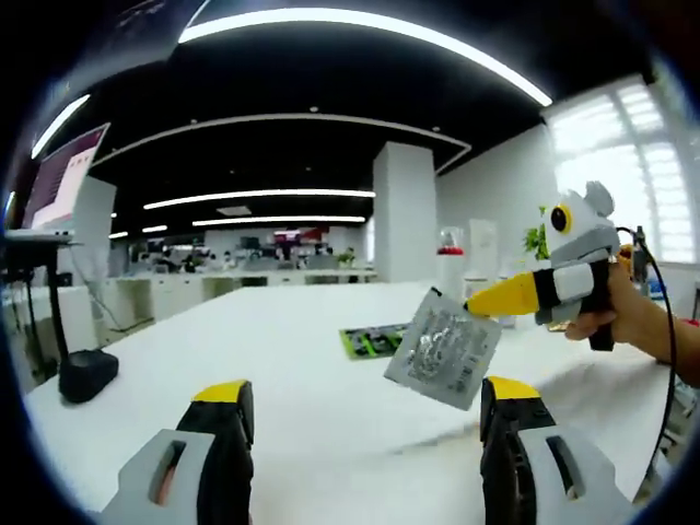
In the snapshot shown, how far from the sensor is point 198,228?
446.4 centimetres

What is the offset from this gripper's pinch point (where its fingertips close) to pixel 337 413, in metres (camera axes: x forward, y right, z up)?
(0.021, -0.015, -0.048)

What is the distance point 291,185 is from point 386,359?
4.824 metres

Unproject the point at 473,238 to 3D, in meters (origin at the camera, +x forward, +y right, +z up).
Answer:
(0.383, 0.202, 0.069)

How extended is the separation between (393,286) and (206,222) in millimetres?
5175

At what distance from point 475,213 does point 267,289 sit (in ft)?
10.530

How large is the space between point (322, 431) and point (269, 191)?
15.620ft

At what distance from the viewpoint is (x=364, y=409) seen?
0.153 metres

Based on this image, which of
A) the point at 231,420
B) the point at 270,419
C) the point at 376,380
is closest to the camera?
the point at 231,420

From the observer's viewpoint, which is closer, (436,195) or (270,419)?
(270,419)

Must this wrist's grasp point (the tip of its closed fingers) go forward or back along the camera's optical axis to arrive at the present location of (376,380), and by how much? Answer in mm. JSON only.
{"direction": "forward", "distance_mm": 75}

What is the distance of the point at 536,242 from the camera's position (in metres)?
0.837

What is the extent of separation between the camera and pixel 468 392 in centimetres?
11.2

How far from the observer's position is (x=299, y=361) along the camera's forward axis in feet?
0.783

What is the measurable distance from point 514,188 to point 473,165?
990 mm

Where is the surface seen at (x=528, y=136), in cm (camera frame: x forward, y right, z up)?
(189.1, 205.3, 173.1)

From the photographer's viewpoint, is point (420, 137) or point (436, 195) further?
point (436, 195)

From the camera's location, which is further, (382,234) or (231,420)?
(382,234)

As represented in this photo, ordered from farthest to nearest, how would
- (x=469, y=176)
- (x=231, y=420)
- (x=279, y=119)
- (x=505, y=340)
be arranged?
(x=469, y=176)
(x=279, y=119)
(x=505, y=340)
(x=231, y=420)

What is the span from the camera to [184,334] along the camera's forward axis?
0.285 metres

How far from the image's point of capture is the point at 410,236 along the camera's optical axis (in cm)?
291.7

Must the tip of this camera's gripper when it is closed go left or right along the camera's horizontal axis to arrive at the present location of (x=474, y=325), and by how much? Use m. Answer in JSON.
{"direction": "right", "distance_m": 0.069}

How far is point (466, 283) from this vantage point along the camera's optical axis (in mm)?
313

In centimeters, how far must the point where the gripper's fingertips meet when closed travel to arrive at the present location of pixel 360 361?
12.5

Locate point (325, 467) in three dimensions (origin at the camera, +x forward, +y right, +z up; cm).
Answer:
(9.2, -1.9, -10.2)

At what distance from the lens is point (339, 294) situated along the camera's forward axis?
2.588 ft

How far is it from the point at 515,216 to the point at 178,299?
413.5 cm
